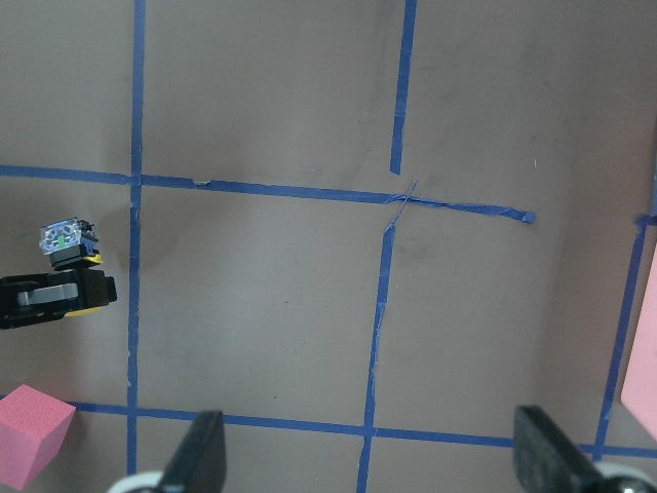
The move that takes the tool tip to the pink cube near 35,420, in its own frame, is 29.4 centimetres to the left, 13.5 centimetres down and 27.4 centimetres forward.
